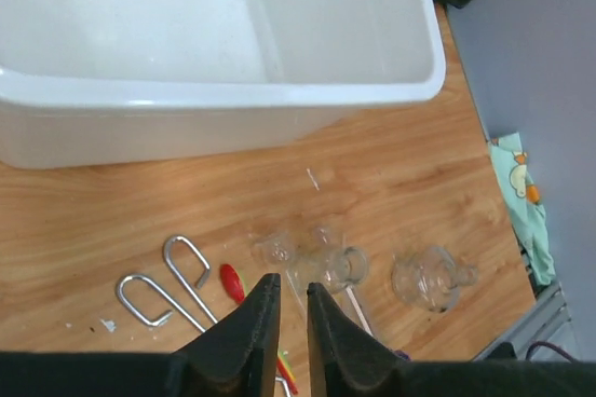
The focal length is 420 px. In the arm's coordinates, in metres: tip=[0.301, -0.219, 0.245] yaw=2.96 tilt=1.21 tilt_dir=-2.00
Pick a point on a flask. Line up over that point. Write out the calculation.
Flask: pixel (429, 277)
Where the gripper would land: (135, 315)
Error right in the picture ≈ 0.305 m
Error up in the picture ≈ 0.058 m
Picture right, in the arm's axes = (cos(yaw), sin(yaw)) = (cos(2.96), sin(2.96)) = (-0.984, 0.181)
Picture up, in the arm's axes = (-sin(yaw), cos(yaw)) = (-0.181, -0.984)
Move = error right × picture right + error up × picture up = 0.305 × (-0.984, 0.181) + 0.058 × (-0.181, -0.984) = (-0.311, -0.002) m
Goal = tip + move = (0.301, -0.219) + (-0.311, -0.002) = (-0.010, -0.221) m
Distance to move = √((-0.311)² + (-0.002)²) = 0.311 m
Lined up before moving (within 0.02 m)? 0.311 ≥ 0.02, so no
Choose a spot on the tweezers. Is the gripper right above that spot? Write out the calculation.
Tweezers: pixel (161, 292)
Where the gripper would land: (135, 315)
Error right in the picture ≈ 0.019 m
Error up in the picture ≈ 0.019 m
Picture right, in the arm's axes = (cos(yaw), sin(yaw)) = (cos(2.96), sin(2.96)) = (-0.984, 0.181)
Picture up, in the arm's axes = (-sin(yaw), cos(yaw)) = (-0.181, -0.984)
Move = error right × picture right + error up × picture up = 0.019 × (-0.984, 0.181) + 0.019 × (-0.181, -0.984) = (-0.022, -0.015) m
Goal = tip + move = (0.301, -0.219) + (-0.022, -0.015) = (0.279, -0.234) m
Distance to move = √((-0.022)² + (-0.015)²) = 0.027 m
Lined up (within 0.02 m)? 0.027 ≥ 0.02, so no
